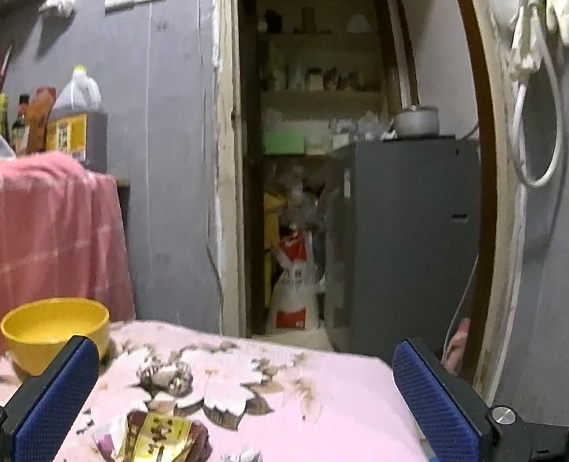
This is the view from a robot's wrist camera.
which is nearer, the spot at pixel [415, 24] or the spot at pixel [370, 94]
Reply in plain English.
Of the spot at pixel [415, 24] and the spot at pixel [370, 94], the lower depth value goes to the spot at pixel [415, 24].

which is nearer, the spot at pixel [434, 200] or the spot at pixel [47, 291]
Reply in plain English.
Of the spot at pixel [434, 200] and the spot at pixel [47, 291], the lower depth value goes to the spot at pixel [47, 291].

which is nearer, the spot at pixel [87, 280] or the spot at pixel [252, 425]
Reply in plain English.
Of the spot at pixel [87, 280] and the spot at pixel [252, 425], the lower depth value goes to the spot at pixel [252, 425].

Along the viewing direction, how far away is the spot at pixel [524, 396]? Reply in plain English.
Seen from the camera, the spot at pixel [524, 396] lies at a depth of 0.751 m.

How far is the spot at pixel [47, 291] away from the spot at pixel [434, 200]? Reply in plain English.
The straight-line distance between the spot at pixel [47, 291] and the spot at pixel [434, 200] is 1.123 m.

